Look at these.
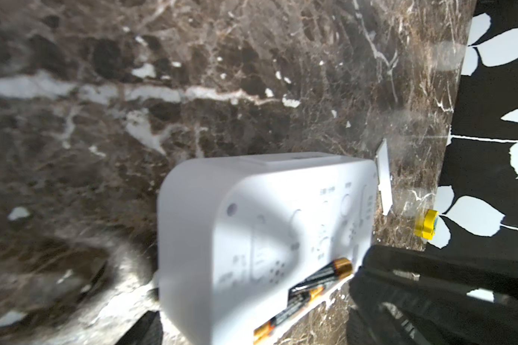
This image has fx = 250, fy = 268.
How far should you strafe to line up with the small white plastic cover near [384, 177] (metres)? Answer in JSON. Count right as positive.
{"right_m": 0.166}
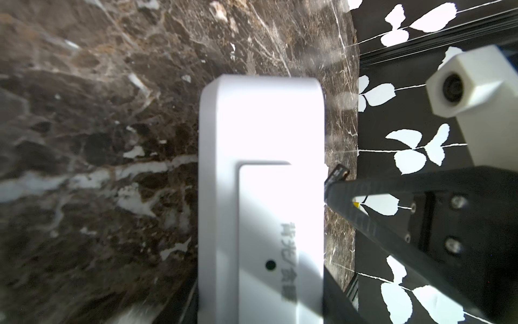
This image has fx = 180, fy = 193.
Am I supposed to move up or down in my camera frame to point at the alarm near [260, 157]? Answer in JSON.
{"answer": "up"}
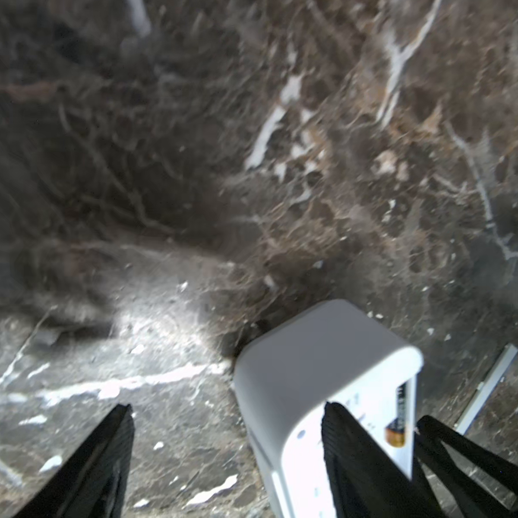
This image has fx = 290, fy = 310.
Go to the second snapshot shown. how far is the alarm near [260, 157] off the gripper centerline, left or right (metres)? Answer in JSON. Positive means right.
{"right_m": 0.002}
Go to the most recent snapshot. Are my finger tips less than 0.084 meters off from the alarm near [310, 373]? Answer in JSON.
{"answer": true}
